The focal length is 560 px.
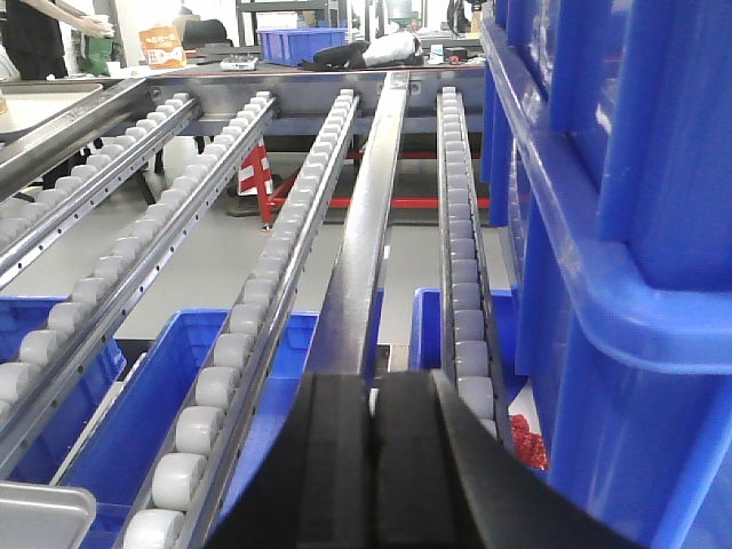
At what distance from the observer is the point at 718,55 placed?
5.60 inches

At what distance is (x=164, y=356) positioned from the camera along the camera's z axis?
3.349 feet

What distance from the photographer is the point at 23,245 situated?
558mm

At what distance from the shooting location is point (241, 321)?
44.1cm

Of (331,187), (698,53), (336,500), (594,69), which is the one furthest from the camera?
(331,187)

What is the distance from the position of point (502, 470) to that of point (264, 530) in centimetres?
3.4

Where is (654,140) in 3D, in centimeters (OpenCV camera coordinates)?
(8.8, -3.5, 17.2)

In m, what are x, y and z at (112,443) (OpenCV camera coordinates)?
(-0.399, 0.299, 0.897)

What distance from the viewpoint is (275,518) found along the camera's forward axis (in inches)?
2.92

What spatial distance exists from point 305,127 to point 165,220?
406mm

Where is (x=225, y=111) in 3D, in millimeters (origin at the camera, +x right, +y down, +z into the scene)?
(-229, -238, 933)

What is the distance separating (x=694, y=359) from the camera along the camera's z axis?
0.497 ft

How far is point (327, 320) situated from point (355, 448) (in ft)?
0.97

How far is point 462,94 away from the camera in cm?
97.1

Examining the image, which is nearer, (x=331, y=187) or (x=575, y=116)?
(x=575, y=116)

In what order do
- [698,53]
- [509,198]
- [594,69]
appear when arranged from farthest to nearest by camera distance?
[509,198], [594,69], [698,53]

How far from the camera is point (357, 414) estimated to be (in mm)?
97

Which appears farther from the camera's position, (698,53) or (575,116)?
(575,116)

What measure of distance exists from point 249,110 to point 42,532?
0.58m

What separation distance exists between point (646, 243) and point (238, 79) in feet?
2.67

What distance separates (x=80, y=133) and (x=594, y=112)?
2.785 feet

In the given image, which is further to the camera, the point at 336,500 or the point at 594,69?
the point at 594,69

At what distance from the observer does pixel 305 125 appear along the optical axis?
969mm
